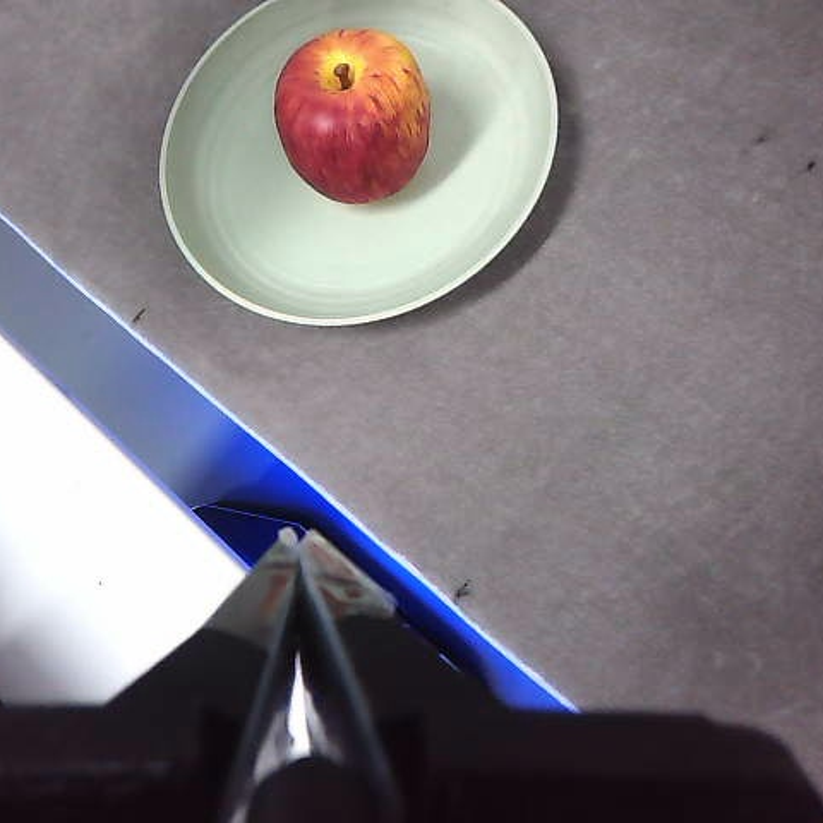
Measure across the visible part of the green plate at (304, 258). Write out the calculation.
Actual size ~ 20.0 cm
Edge pixels: (162, 162), (551, 162)
Apparent size = 551 - 162 = 389 px
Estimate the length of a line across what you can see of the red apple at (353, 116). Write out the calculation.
Actual size ~ 7.0 cm
Edge pixels: (275, 116), (429, 116)
Apparent size = 429 - 275 = 154 px
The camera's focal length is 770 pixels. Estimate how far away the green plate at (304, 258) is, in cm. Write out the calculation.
Distance from the camera = focal length * actual size / apparent size = 770 * 20.0 / 389 = 39.6 cm
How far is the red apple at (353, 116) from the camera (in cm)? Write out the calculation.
Distance from the camera = focal length * actual size / apparent size = 770 * 7.0 / 154 = 35.0 cm
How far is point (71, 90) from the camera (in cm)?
46.9
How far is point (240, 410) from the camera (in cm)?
38.8
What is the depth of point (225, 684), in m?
0.084
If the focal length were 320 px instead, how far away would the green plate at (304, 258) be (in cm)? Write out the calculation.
Distance from the camera = focal length * actual size / apparent size = 320 * 20.0 / 389 = 16.5 cm
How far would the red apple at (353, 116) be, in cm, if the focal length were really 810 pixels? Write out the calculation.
Distance from the camera = focal length * actual size / apparent size = 810 * 7.0 / 154 = 36.8 cm
